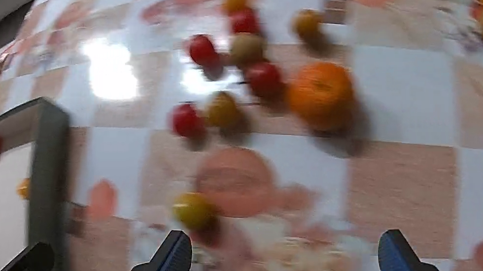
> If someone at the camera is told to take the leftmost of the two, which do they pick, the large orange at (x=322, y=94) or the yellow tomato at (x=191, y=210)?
The yellow tomato
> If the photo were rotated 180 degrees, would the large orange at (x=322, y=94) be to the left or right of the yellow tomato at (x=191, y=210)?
Left
